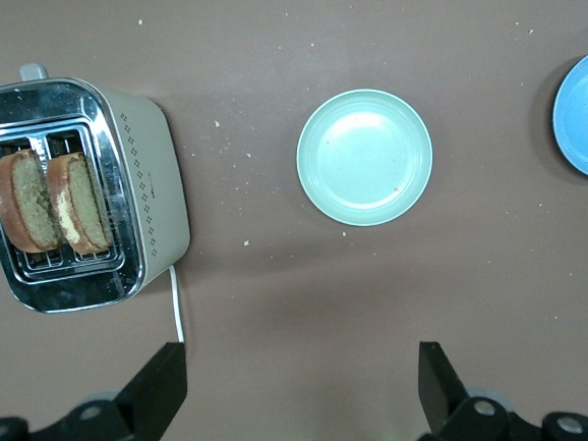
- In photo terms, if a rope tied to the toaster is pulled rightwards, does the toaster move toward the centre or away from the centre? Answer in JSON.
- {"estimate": "toward the centre"}
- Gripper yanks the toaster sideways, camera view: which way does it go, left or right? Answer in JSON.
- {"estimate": "right"}
